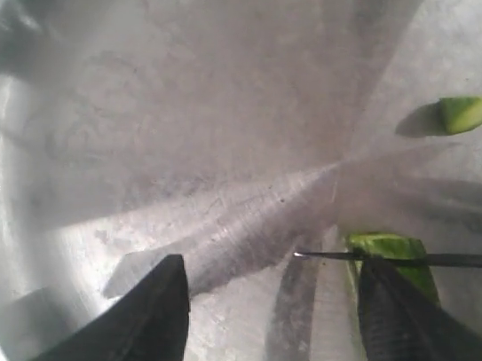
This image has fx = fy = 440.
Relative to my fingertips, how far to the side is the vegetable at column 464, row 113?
7.2 cm to the right

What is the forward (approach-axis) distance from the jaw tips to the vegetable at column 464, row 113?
6.1 cm

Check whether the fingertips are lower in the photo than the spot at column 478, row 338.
no

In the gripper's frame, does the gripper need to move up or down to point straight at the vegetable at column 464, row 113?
up

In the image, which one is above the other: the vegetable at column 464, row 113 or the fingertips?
the vegetable at column 464, row 113

